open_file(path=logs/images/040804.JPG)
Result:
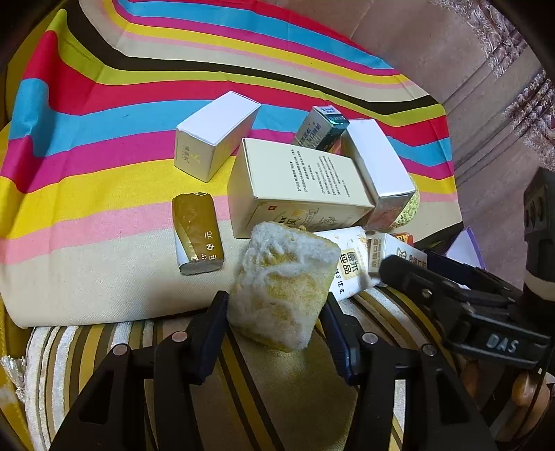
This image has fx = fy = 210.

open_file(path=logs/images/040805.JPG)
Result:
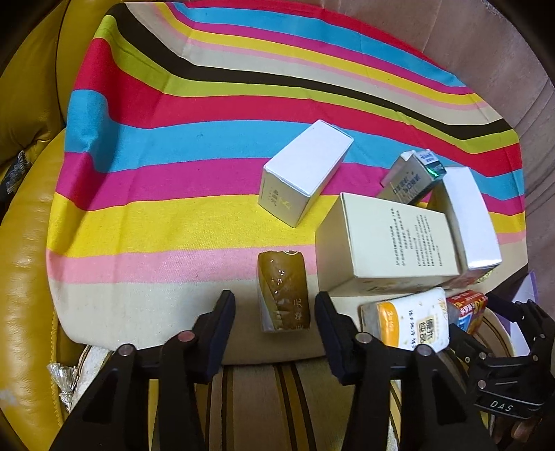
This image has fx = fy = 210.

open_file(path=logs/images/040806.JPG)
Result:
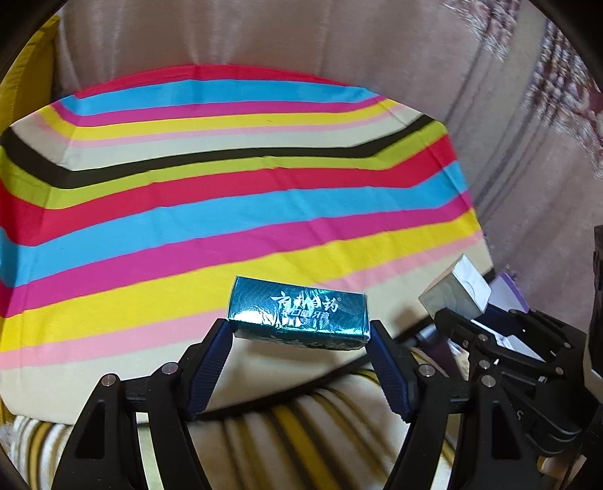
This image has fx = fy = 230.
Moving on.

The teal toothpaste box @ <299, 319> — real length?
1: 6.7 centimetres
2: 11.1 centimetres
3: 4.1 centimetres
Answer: 1: 6.7 centimetres
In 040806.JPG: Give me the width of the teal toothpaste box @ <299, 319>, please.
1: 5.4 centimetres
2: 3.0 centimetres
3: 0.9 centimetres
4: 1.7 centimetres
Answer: 2: 3.0 centimetres
